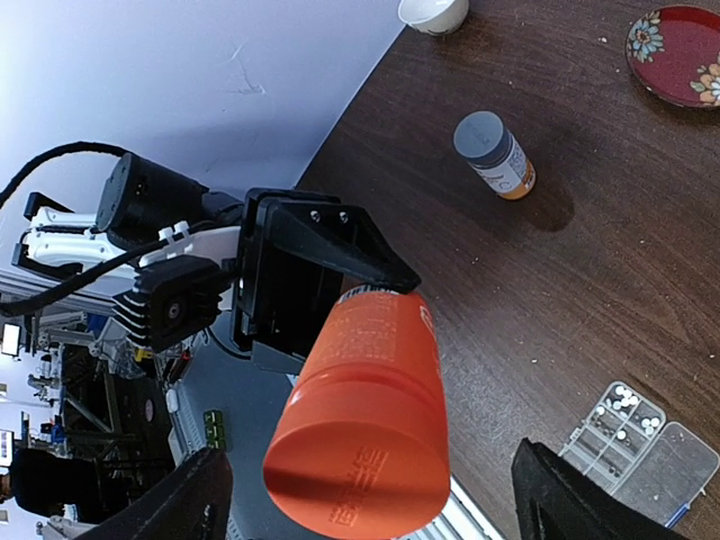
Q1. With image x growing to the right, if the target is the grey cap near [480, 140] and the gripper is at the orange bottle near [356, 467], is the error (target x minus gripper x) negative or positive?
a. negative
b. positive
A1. b

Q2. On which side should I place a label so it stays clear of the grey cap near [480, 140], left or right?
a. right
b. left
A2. b

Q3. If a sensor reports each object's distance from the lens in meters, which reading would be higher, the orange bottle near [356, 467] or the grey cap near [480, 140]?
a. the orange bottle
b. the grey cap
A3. b

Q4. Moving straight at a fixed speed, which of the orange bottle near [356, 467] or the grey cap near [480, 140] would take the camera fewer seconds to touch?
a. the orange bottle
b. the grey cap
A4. a

